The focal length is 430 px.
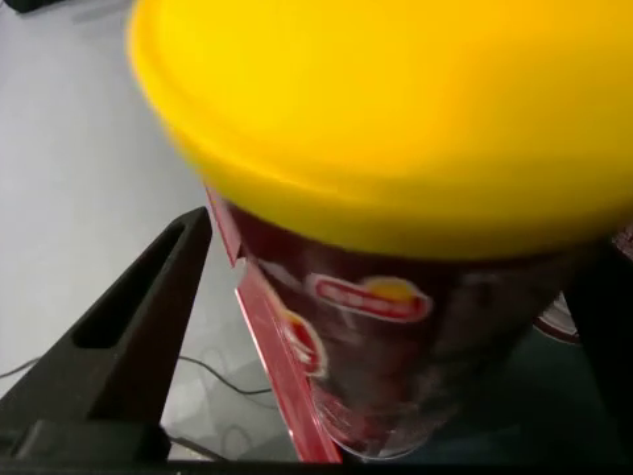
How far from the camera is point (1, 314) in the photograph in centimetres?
128.1

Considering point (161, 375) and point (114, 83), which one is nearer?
point (161, 375)

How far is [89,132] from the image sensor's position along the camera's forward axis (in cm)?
160.7

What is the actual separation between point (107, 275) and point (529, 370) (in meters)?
1.283

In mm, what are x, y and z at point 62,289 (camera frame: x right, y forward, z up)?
(-731, 1284, -151)

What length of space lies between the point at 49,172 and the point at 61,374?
1.729 metres

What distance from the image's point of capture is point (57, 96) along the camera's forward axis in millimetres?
1753

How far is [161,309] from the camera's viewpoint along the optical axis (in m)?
0.091

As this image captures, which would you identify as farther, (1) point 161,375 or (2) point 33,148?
(2) point 33,148

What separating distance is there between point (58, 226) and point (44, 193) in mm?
172

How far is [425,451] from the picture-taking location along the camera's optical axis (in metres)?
0.208

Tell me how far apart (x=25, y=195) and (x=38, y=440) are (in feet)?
5.664

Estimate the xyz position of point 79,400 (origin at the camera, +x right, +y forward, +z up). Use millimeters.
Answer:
(-37, 69, -25)

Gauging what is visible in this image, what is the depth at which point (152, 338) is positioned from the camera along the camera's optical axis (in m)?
0.087

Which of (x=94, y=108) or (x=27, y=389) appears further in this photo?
(x=94, y=108)

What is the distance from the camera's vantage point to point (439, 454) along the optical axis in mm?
207

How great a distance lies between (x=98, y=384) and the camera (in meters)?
0.071

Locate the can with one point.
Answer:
(421, 317)
